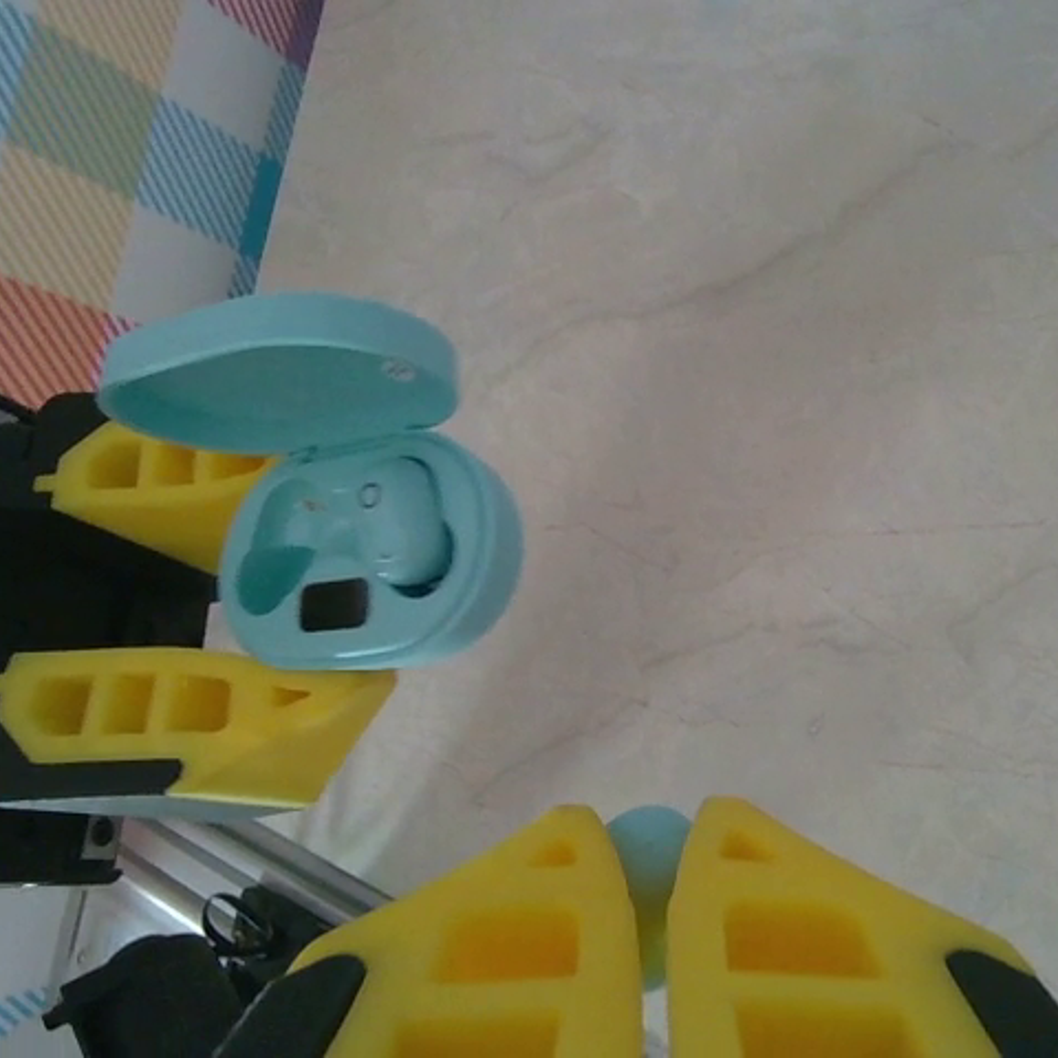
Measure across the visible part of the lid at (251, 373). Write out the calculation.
True span ≈ 5.4 cm
Endpoints: (102, 373), (455, 373)
Span in the image = 455 - 102 = 353 px
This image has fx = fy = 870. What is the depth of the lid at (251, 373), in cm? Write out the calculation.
Distance = focal length · true span / span in the image = 870 · 5.4 / 353 = 13.3 cm
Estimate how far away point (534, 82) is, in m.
0.548
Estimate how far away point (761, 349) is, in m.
0.430
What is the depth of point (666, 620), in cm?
43.4
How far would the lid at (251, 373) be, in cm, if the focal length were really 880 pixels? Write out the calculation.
Distance = focal length · true span / span in the image = 880 · 5.4 / 353 = 13.5 cm
